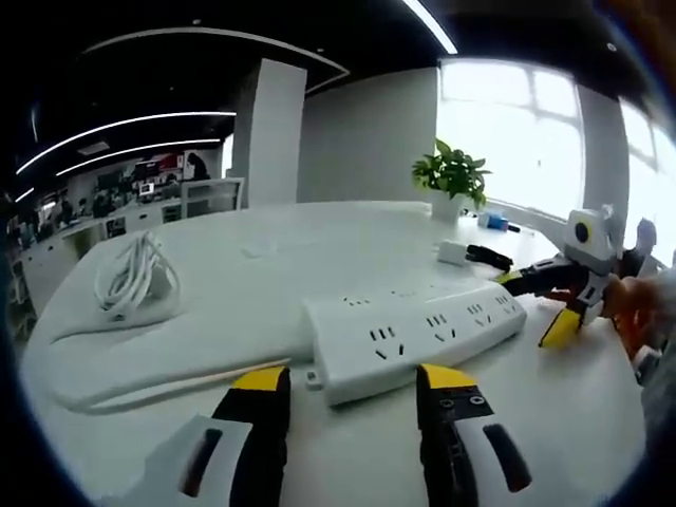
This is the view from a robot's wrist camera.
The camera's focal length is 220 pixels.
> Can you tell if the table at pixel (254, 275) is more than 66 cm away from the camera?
no
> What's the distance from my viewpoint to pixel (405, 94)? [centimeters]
Looks like 206.5 cm.
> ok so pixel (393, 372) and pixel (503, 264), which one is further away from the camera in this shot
Pixel (503, 264) is farther.
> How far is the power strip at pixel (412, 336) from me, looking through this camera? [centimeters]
It's roughly 13.9 cm from the lens.
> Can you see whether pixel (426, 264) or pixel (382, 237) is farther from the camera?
That's pixel (382, 237).
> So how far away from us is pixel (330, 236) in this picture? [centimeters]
Its depth is about 46.4 cm.
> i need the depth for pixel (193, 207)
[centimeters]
I'd estimate 112.9 cm.
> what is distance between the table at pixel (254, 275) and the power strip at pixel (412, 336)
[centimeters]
Estimated: 20.9 cm.
